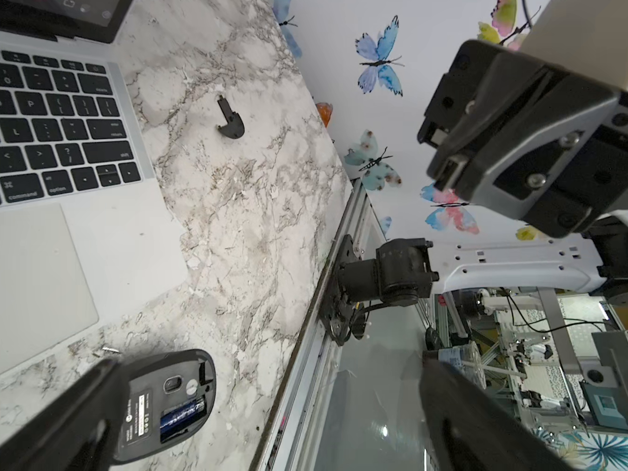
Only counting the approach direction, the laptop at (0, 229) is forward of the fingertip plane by 103 mm.
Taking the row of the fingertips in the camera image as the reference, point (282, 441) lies below it.
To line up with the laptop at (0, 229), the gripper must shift left.
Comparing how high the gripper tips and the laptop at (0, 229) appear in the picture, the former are lower.
